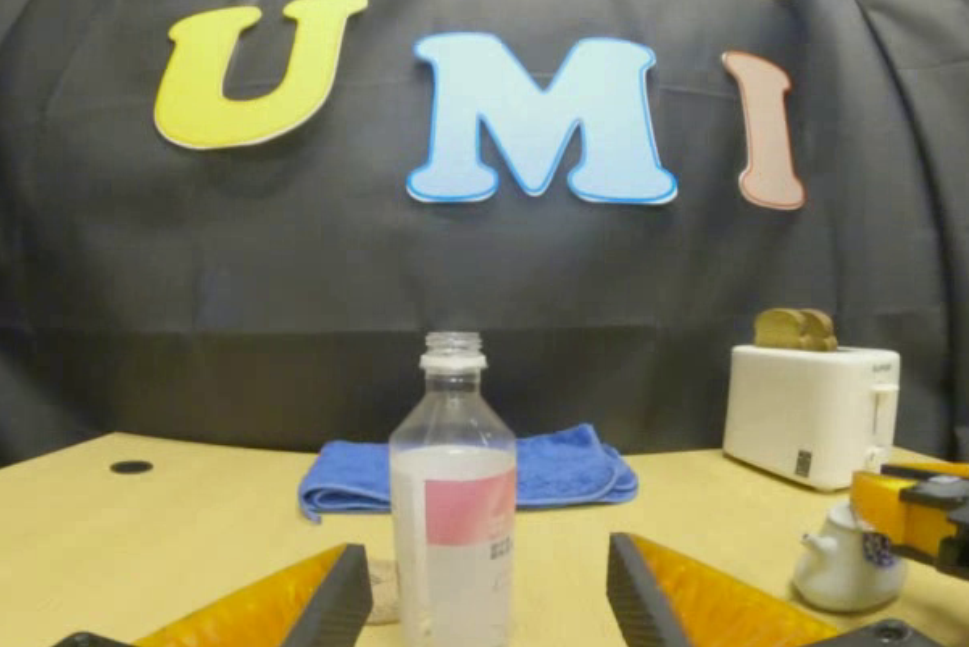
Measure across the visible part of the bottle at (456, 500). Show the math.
Real size ≈ 5.9 cm
Opposite edges: (390, 500), (515, 500)
Apparent size = 515 − 390 = 125 px
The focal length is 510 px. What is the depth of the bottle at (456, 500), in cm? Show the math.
Depth = focal length × real size ÷ apparent size = 510 × 5.9 ÷ 125 = 24.1 cm
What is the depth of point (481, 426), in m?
0.235
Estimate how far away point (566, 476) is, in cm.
52.3
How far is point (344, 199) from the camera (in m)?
0.662
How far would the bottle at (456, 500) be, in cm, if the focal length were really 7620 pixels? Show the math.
Depth = focal length × real size ÷ apparent size = 7620 × 5.9 ÷ 125 = 359.7 cm
